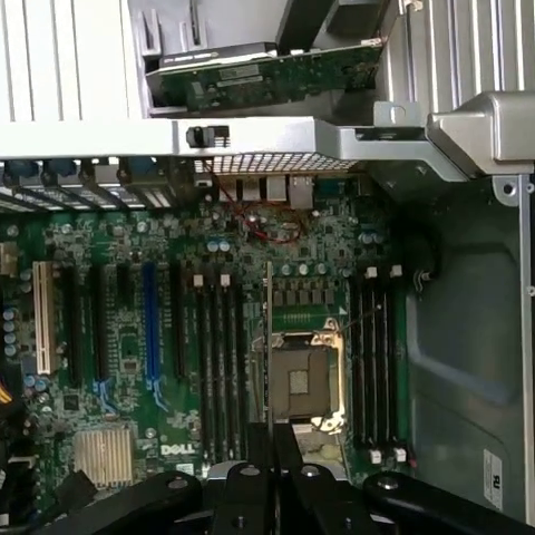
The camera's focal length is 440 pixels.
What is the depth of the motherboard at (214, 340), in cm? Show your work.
Actual span ≈ 31.9 cm
Opposite edges: (6, 357), (404, 325)
Span in pixels = √((404 − 6)² + (357 − 325)²) = 399 px
Depth = focal length × actual span / span in pixels = 440 × 31.9 / 399 = 35.2 cm
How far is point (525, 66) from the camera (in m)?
0.385
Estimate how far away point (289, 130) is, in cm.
20.1
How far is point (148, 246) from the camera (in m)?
0.349
